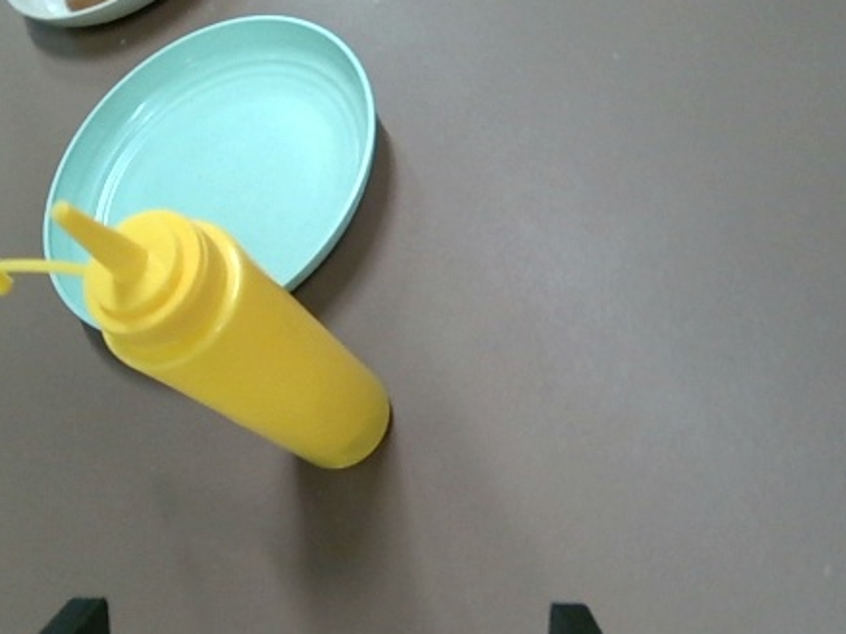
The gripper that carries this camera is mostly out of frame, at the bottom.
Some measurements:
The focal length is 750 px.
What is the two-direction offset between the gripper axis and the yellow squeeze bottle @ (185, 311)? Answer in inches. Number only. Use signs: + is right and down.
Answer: -1.6, -2.6
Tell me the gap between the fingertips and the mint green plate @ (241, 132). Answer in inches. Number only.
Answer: 12.5
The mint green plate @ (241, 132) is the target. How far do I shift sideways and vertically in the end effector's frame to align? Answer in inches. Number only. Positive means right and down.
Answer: -2.7, -5.9
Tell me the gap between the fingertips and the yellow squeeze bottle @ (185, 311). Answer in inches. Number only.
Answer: 3.4
